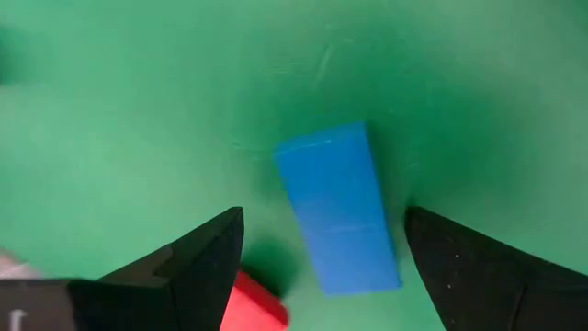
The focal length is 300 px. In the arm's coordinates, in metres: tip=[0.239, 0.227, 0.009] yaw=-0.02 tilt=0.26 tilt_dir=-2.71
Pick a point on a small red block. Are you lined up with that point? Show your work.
Small red block: at (253, 308)
Spot straight below the gripper: (323, 216)
Gap right in the image ≈ -0.028 m
Gap up in the image ≈ -0.051 m
Image right, in the arm's axes = (cos(yaw), sin(yaw)) = (cos(-0.02), sin(-0.02)) = (1.000, -0.020)
Image up, in the arm's axes = (-sin(yaw), cos(yaw)) = (0.020, 1.000)
Move = gap right · image right + gap up · image up = -0.028 · (1.000, -0.020) + (-0.051) · (0.020, 1.000) = (-0.029, -0.050) m
New position = tip + move = (0.239, 0.227) + (-0.029, -0.050) = (0.210, 0.177) m
Length of the move = √((-0.029)² + (-0.050)²) = 0.058 m
Lined up (within 0.02 m)? 0.058 ≥ 0.02, so no
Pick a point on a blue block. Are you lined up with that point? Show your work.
Blue block: at (339, 211)
Spot straight below the gripper: (323, 216)
Gap right in the image ≈ 0.006 m
Gap up in the image ≈ 0.005 m
Image right, in the arm's axes = (cos(yaw), sin(yaw)) = (cos(-0.02), sin(-0.02)) = (1.000, -0.020)
Image up, in the arm's axes = (-sin(yaw), cos(yaw)) = (0.020, 1.000)
Move = gap right · image right + gap up · image up = 0.006 · (1.000, -0.020) + 0.005 · (0.020, 1.000) = (0.006, 0.005) m
New position = tip + move = (0.239, 0.227) + (0.006, 0.005) = (0.245, 0.232) m
Length of the move = √(0.006² + 0.005²) = 0.008 m
Lined up (within 0.02 m)? 0.008 < 0.02, so yes
